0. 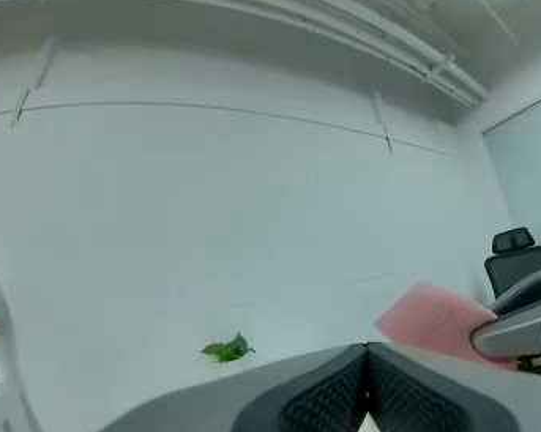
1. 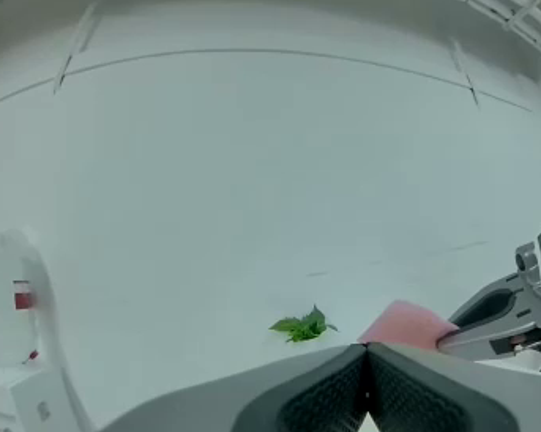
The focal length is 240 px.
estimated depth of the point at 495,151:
1.08 m
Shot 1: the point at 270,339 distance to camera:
0.85 m
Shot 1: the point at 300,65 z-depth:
1.15 m
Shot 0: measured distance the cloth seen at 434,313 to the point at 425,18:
2.95 m
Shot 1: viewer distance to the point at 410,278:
0.90 m
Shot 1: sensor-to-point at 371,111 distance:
1.10 m
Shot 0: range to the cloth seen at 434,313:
0.15 m
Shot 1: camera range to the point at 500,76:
1.28 m
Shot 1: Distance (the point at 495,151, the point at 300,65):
1.36 m
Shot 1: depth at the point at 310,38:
1.21 m
